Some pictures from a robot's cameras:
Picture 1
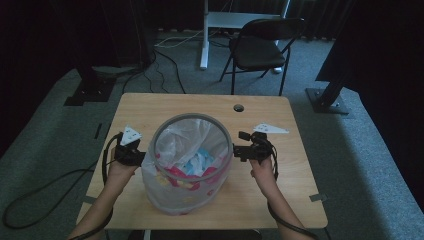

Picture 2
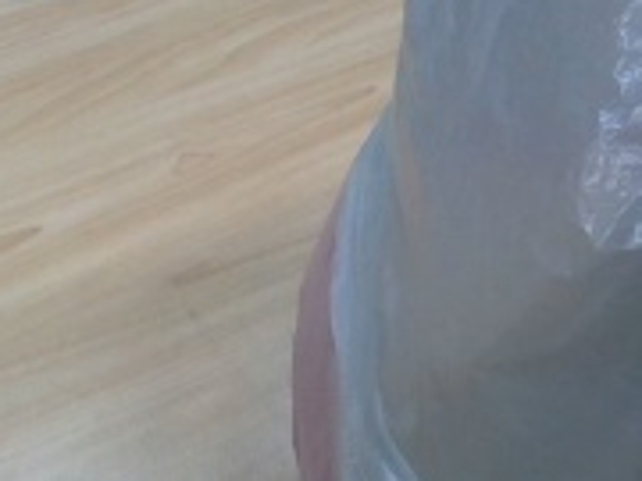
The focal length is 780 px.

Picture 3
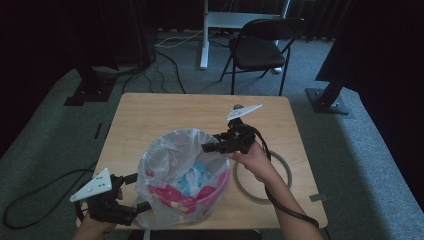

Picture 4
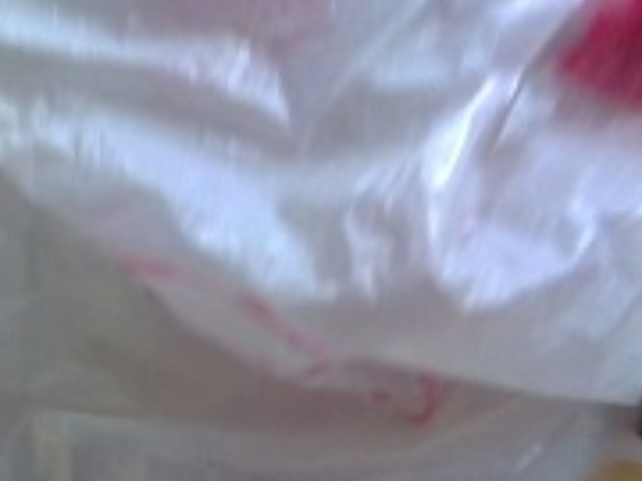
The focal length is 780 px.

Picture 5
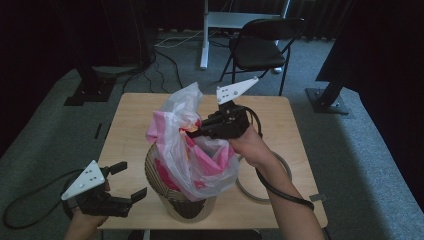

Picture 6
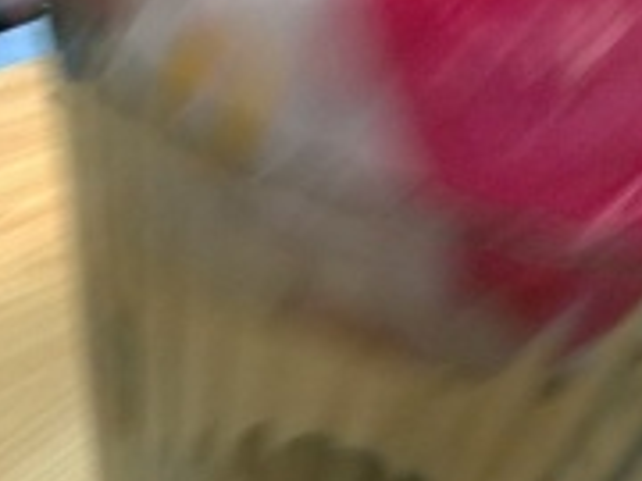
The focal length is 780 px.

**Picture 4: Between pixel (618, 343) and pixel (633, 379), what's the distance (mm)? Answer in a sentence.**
They're about 4 mm apart.

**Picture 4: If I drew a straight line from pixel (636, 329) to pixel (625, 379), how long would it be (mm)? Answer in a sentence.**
It comes to 6 mm.

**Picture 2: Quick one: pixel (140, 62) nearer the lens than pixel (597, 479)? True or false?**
false

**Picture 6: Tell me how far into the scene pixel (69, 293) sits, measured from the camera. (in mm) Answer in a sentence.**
I'd say 446 mm.

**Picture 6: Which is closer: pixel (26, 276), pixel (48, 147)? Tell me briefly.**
Going with pixel (26, 276).

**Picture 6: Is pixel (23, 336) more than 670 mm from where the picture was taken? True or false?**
false

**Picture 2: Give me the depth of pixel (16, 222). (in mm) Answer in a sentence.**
That's 311 mm.

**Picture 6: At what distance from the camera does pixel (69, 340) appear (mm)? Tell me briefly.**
416 mm or so.

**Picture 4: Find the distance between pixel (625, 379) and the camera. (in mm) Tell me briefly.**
Looks like 88 mm.

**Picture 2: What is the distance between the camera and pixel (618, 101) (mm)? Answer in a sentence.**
The depth is 98 mm.

